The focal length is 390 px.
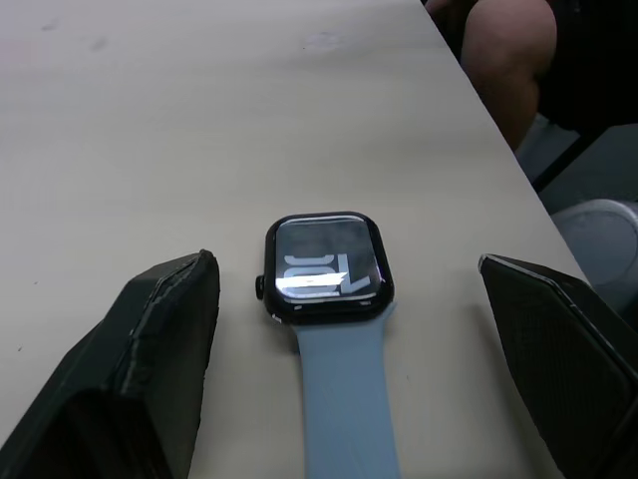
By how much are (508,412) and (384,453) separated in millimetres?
30

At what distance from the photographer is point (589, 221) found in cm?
27.8

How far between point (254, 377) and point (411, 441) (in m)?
0.039

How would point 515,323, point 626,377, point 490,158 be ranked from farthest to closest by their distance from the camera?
1. point 490,158
2. point 515,323
3. point 626,377

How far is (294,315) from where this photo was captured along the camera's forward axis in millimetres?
97

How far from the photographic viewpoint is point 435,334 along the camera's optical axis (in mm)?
101

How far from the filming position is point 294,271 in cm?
10.4

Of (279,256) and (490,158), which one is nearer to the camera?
(279,256)

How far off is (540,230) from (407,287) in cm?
5.2

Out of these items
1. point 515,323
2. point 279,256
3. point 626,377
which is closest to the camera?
point 626,377

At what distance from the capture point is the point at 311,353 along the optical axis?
97 mm

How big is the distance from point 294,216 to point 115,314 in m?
0.065

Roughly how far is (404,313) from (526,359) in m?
0.033

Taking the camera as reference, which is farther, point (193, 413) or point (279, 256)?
point (279, 256)

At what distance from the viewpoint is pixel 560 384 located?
0.068 metres

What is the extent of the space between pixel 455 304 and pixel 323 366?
0.133ft

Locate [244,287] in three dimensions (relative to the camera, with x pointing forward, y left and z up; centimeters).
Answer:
(11.1, 2.0, -1.4)

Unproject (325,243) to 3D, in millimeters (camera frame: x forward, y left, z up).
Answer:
(110, -3, -1)

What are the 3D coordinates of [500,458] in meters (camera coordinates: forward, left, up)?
(0.081, -0.039, -0.046)

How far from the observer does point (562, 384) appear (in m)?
0.068

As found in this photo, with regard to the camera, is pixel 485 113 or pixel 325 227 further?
pixel 485 113

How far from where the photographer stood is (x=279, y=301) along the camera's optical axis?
0.323ft

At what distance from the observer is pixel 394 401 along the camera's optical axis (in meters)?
0.091
